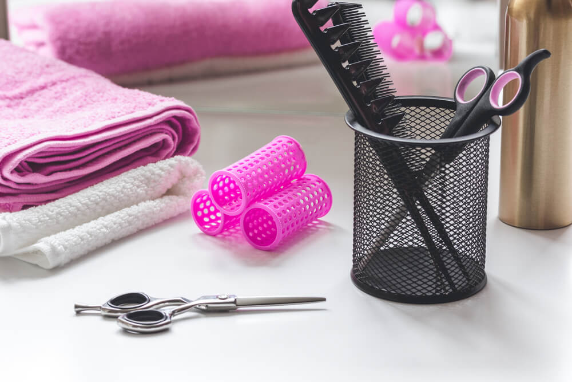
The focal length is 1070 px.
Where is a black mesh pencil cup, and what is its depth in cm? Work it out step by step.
Position in the image: (420, 207)
Edges: (418, 303), (423, 98)
Span in pixels = √((423 - 418)² + (303 - 98)²) = 205 px
Actual span ≈ 12.6 cm
Depth = focal length · actual span / span in pixels = 1070 · 12.6 / 205 = 65.8 cm
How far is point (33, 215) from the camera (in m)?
0.71
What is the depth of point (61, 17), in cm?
99.0
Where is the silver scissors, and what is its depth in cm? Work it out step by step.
Position in the image: (161, 319)
Edges: (75, 311), (324, 297)
Span in pixels = √((324 - 75)² + (311 - 297)²) = 249 px
Actual span ≈ 14.9 cm
Depth = focal length · actual span / span in pixels = 1070 · 14.9 / 249 = 64.0 cm
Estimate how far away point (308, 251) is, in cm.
73.3
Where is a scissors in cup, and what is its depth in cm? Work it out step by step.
Position in the image: (490, 95)
Edges: (441, 136), (548, 51)
Span in pixels = √((548 - 441)² + (136 - 51)²) = 137 px
Actual span ≈ 8.0 cm
Depth = focal length · actual span / span in pixels = 1070 · 8.0 / 137 = 62.5 cm
